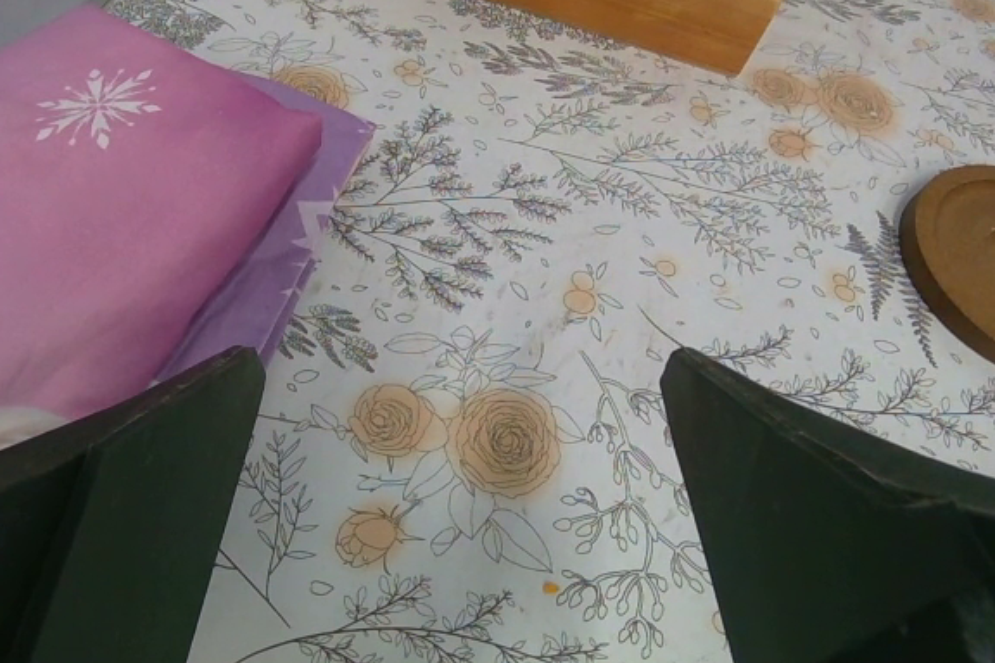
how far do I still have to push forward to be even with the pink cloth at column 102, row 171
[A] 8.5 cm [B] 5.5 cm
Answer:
[A]
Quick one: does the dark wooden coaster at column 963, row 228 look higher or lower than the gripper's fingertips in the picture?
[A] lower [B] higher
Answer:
[B]
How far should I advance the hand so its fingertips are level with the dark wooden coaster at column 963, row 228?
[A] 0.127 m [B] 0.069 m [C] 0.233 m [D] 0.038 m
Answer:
[A]
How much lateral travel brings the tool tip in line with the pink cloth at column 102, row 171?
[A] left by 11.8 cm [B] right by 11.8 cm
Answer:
[A]
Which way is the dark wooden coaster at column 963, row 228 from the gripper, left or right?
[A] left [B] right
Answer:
[B]
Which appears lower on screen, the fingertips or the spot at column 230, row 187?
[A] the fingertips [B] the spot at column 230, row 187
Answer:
[A]
